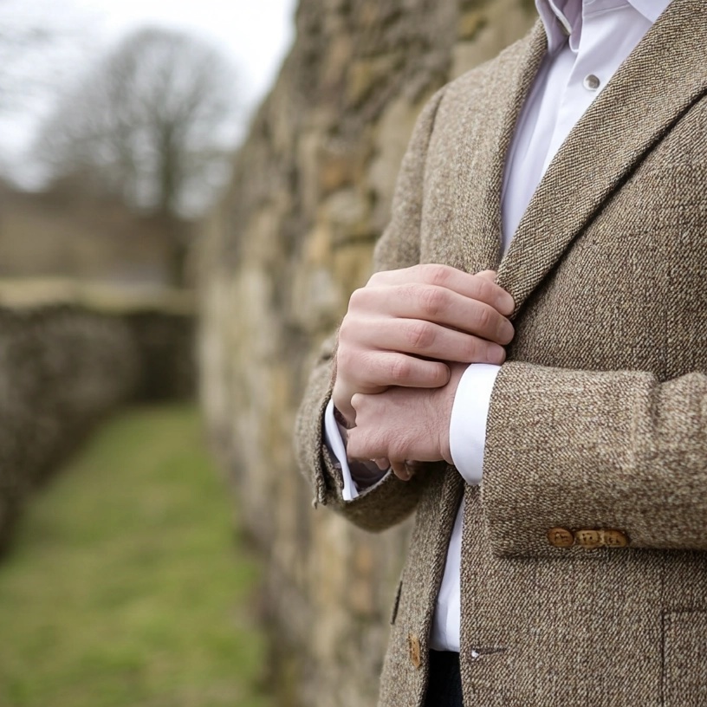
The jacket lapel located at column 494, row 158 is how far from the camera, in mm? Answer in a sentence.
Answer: The depth of the jacket lapel located at column 494, row 158 is 845 mm.
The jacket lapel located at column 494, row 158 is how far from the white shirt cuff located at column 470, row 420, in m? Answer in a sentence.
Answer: Measured in 3D, the distance from the white shirt cuff located at column 470, row 420 to the jacket lapel located at column 494, row 158 is 0.212 m.
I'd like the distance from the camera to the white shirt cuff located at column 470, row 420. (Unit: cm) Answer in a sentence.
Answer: In camera coordinates, the white shirt cuff located at column 470, row 420 has a depth of 74.2 cm.
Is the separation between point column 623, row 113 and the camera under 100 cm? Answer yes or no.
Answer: yes
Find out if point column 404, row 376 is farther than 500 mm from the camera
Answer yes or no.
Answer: yes
